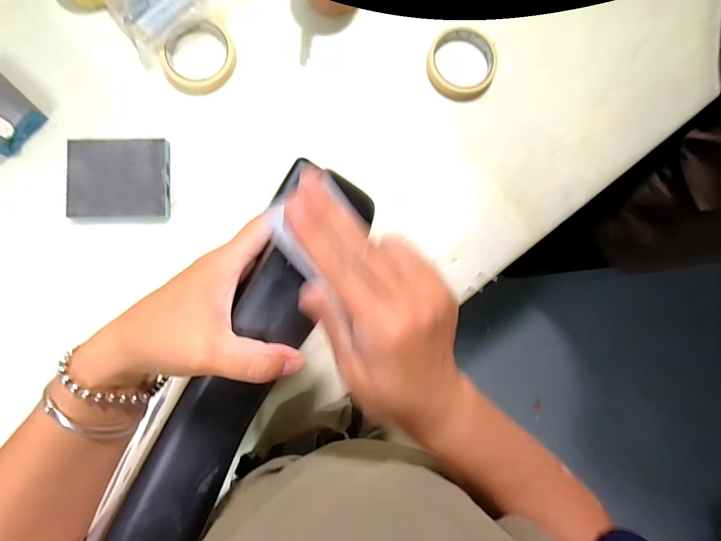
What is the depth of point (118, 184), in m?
0.432
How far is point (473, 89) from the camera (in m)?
0.468
